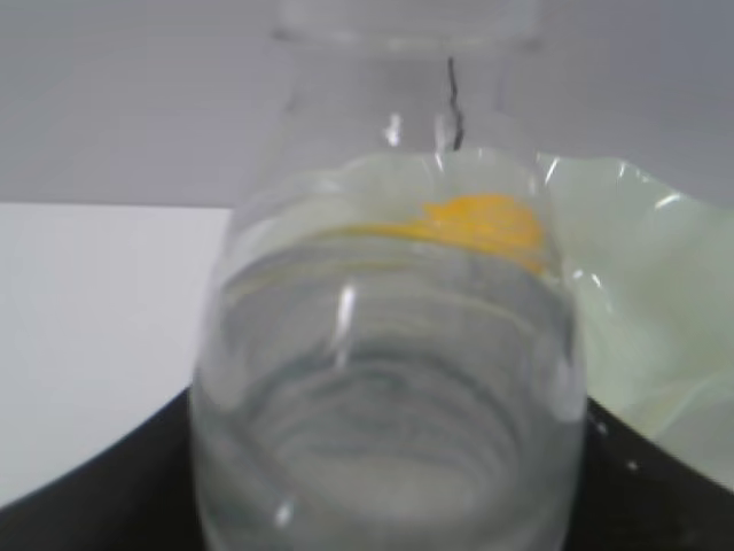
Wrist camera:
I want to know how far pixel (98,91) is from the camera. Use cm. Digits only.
32.1
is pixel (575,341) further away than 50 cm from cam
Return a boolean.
false
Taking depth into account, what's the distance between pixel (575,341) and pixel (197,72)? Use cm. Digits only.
24.2
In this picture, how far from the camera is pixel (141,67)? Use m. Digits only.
0.314
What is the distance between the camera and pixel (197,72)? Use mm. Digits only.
316
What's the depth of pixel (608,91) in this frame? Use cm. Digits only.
32.7
